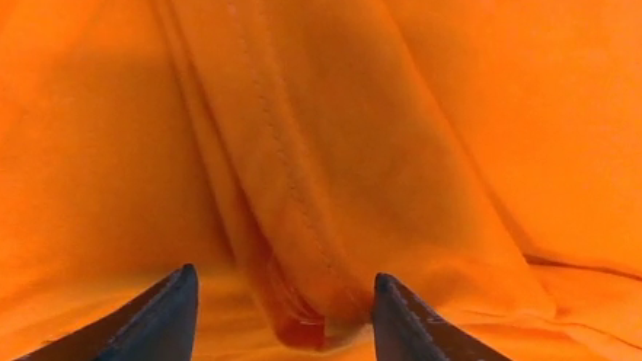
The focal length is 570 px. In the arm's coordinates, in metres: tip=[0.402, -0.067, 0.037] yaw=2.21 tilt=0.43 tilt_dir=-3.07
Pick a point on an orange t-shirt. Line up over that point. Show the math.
Orange t-shirt: pixel (485, 85)
Where the gripper would land: (275, 257)
Gap right in the image ≈ 0.061 m
Gap up in the image ≈ 0.043 m
Image right, in the arm's axes = (cos(yaw), sin(yaw)) = (cos(2.21), sin(2.21)) = (-0.597, 0.803)
Image up, in the arm's axes = (-sin(yaw), cos(yaw)) = (-0.803, -0.597)
Move = gap right × image right + gap up × image up = 0.061 × (-0.597, 0.803) + 0.043 × (-0.803, -0.597) = (-0.071, 0.023) m
Goal = tip + move = (0.402, -0.067) + (-0.071, 0.023) = (0.331, -0.044) m
Length of the move = √((-0.071)² + 0.023²) = 0.075 m
Lined up to begin with (within 0.02 m)? 0.075 ≥ 0.02, so no
